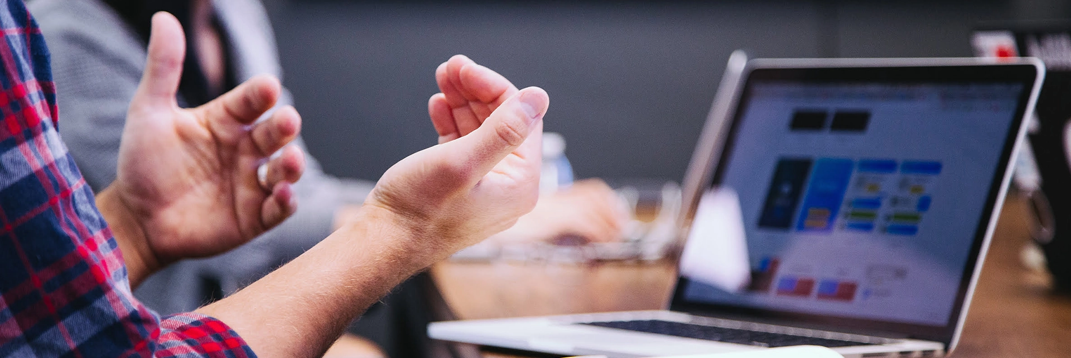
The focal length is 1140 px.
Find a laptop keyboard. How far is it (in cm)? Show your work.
Location: (720, 334)
Endpoints: (583, 324), (870, 343)
Span in the image = sqrt((870 - 583)^2 + (343 - 324)^2) = 288 px
Physical span ≈ 20.0 cm
Distance = focal length * physical span / span in the image = 1140 * 20.0 / 288 = 79.2 cm
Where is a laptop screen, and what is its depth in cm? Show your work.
Location: (864, 191)
Endpoints: (675, 300), (1031, 85)
Span in the image = sqrt((1031 - 675)^2 + (300 - 85)^2) = 416 px
Physical span ≈ 30.4 cm
Distance = focal length * physical span / span in the image = 1140 * 30.4 / 416 = 83.3 cm
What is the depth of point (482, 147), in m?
0.67
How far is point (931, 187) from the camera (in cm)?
80.6
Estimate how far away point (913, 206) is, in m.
0.81
